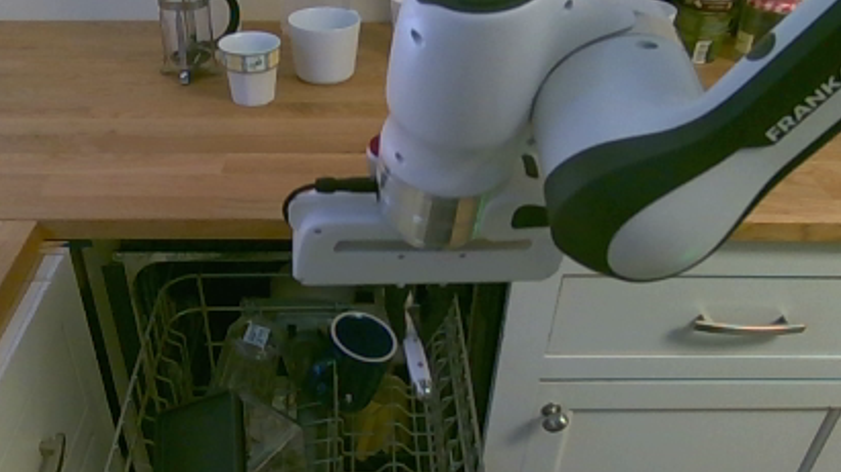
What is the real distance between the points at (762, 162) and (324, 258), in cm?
29.2
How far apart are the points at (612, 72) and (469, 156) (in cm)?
8.9
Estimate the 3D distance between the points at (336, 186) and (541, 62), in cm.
16.3
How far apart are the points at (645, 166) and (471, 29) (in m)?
0.111
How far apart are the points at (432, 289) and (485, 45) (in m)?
0.250
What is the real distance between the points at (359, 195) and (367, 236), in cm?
3.2
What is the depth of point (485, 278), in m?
0.618
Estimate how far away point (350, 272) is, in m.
0.605
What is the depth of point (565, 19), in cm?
43.3
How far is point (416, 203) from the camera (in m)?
0.515
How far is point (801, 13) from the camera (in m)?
0.363
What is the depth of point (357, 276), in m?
0.609
